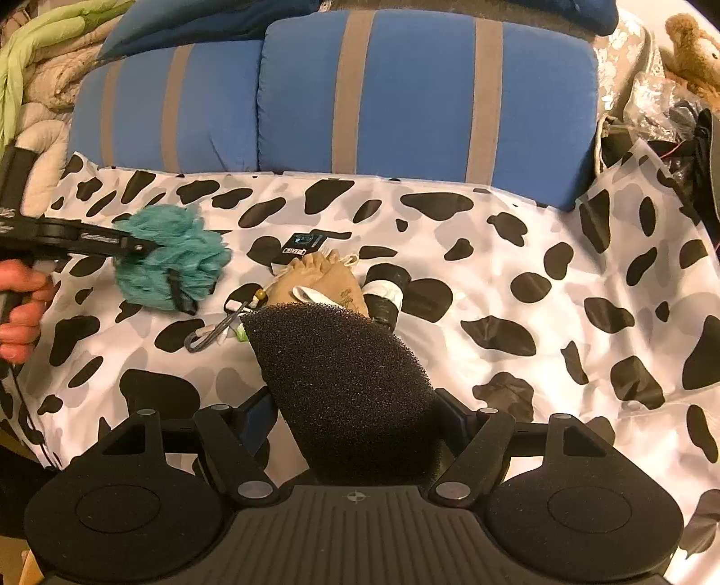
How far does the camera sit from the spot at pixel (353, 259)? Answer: 430 millimetres, roughly.
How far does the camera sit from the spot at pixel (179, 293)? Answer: 291 millimetres, roughly.
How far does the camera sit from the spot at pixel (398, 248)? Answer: 431 millimetres, roughly.
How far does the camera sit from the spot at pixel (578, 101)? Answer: 360 millimetres, roughly.
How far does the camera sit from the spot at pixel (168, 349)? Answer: 335 millimetres, roughly.
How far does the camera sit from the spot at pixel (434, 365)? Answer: 299 millimetres, roughly.
